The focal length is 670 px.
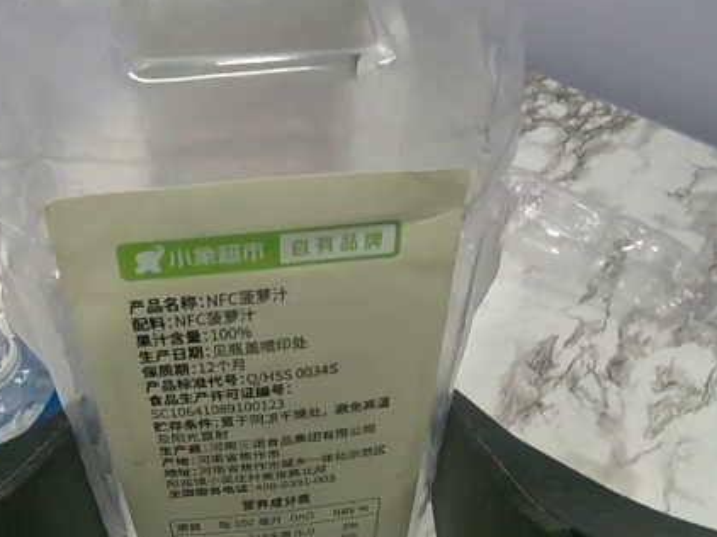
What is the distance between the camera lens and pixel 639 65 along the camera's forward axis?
73.1 cm

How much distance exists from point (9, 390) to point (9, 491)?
0.788 ft

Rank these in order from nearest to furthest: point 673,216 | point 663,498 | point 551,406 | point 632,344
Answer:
point 663,498, point 551,406, point 632,344, point 673,216

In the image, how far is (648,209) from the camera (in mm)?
631

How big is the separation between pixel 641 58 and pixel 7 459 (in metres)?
0.760

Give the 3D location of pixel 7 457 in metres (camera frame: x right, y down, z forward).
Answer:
(-0.052, 0.028, 0.094)

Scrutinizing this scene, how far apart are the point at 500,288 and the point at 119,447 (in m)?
0.493

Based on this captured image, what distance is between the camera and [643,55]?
2.373 feet

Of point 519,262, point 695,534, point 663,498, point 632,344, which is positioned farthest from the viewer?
point 519,262

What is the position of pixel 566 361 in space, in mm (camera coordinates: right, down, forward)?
(161, 73, 526)

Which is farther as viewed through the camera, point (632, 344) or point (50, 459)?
point (632, 344)

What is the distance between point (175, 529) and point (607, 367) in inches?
18.33

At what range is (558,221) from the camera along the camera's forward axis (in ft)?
2.028

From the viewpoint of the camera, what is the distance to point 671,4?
0.678 meters

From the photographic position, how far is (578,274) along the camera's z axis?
581 millimetres

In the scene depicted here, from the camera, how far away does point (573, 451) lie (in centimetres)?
47.8

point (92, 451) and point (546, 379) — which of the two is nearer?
point (92, 451)

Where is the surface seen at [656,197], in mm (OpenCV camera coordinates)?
(275, -64, 643)

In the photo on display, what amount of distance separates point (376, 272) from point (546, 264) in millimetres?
522

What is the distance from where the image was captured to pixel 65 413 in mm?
112

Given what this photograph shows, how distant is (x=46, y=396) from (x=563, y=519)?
0.950 feet

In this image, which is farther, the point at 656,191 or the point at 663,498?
the point at 656,191

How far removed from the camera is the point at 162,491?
0.355 ft
